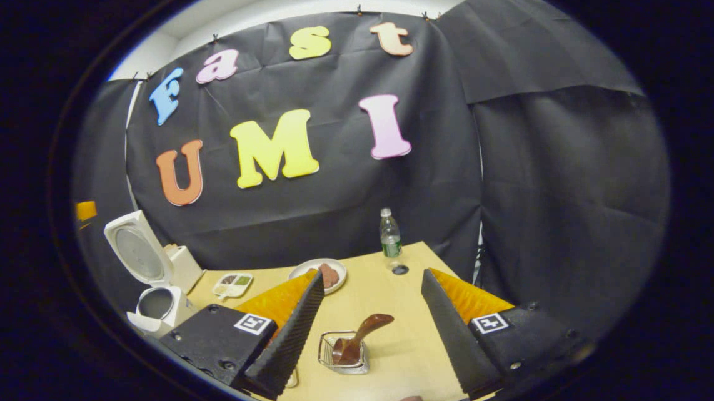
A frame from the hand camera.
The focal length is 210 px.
How far would I have to move to get from the surface at (x=474, y=226) to the bottle at (x=390, y=239) in a straight line (cm)? 61.5 cm
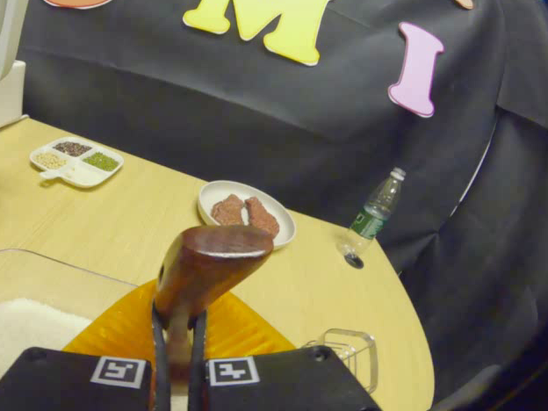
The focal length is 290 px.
How far would I have to move to get from the plastic bottle at (x=373, y=213) to the surface at (x=227, y=379) in a straight line (cm)? 54.9 cm
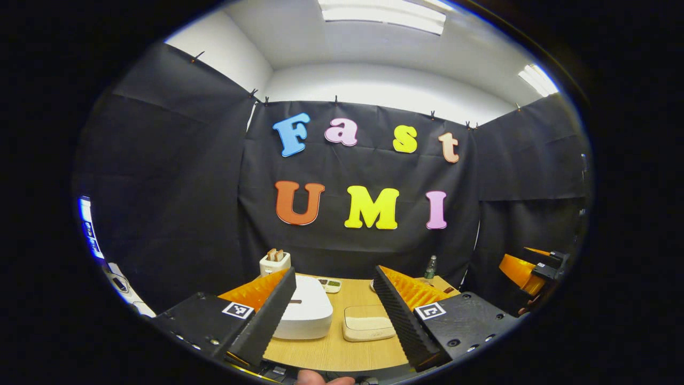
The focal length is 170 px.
How far would I have to move to get from the white rice cooker at (x=304, y=313) to the white toaster at (x=273, y=266) in a straight line (cm)? 38.4 cm
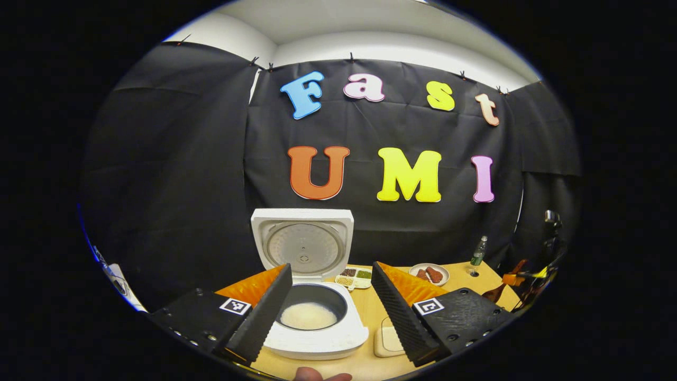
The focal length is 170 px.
How far would I have to move to get from the surface at (x=255, y=202) to the surface at (x=325, y=166) in a straight line (cm)? 45.3 cm
